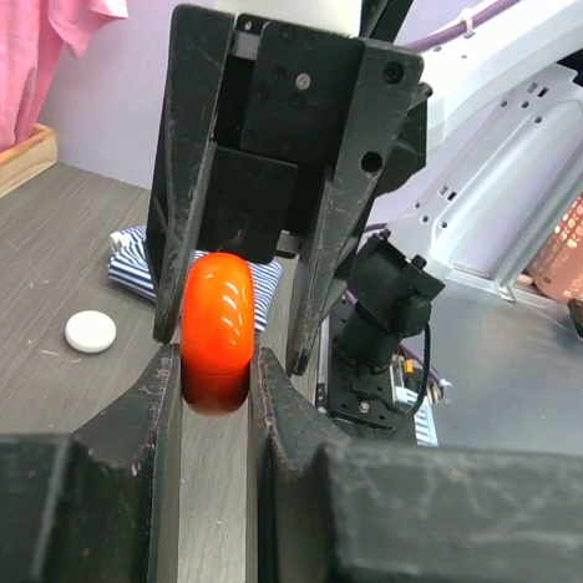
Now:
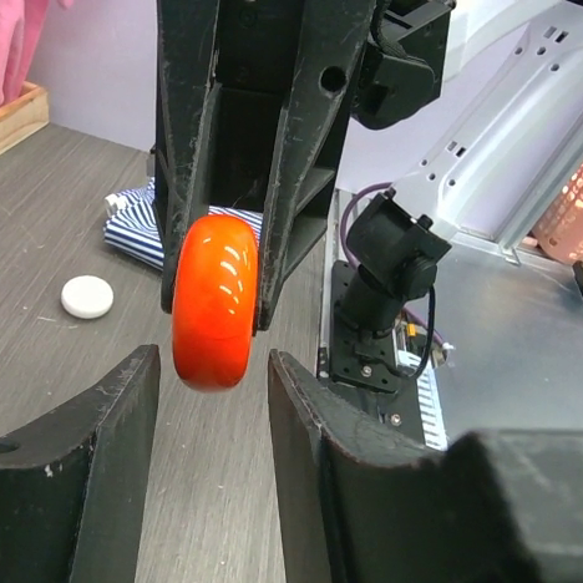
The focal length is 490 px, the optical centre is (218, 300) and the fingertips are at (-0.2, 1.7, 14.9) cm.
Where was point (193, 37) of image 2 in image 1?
[198, 102]
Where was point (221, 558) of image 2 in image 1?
out of view
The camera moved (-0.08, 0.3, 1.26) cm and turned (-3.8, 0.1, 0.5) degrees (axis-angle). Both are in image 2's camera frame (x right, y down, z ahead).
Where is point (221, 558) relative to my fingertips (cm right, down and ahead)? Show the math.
In image 1: out of view, so can't triangulate
Depth: about 33.6 cm
Right of the camera: about 0.2 cm
Down from the camera: about 17.9 cm
From the fingertips = (right, down, depth) - fingertips = (0.2, 17.9, 33.6) - (-0.2, 1.7, 14.9) = (0.4, 16.2, 18.7) cm
Would the fingertips close on that exact spot? no
